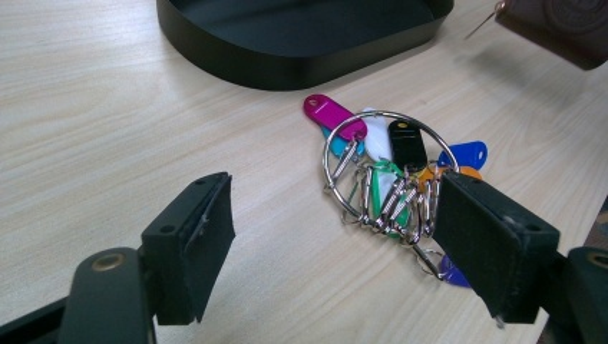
Operator: Depth-wise, which is further back, the surface at (x=440, y=108) or the surface at (x=266, y=171)?
Robot: surface at (x=440, y=108)
Operator: The surface at (x=65, y=241) vs the surface at (x=347, y=121), which is nearer the lens?
Robot: surface at (x=65, y=241)
Operator: Can you estimate how far the surface at (x=440, y=108) is from the surface at (x=450, y=76) (millimeters)?
Robot: 54
Operator: How far does the camera sit from the surface at (x=330, y=25) (millimeters)?
Robot: 275
Operator: Could you tell me how far apart the surface at (x=266, y=171) and the surface at (x=538, y=29) really are (millimeters)?
Robot: 265
Operator: How far does the surface at (x=450, y=76) lie from the point of view of this shot (millimeters)?
Robot: 289
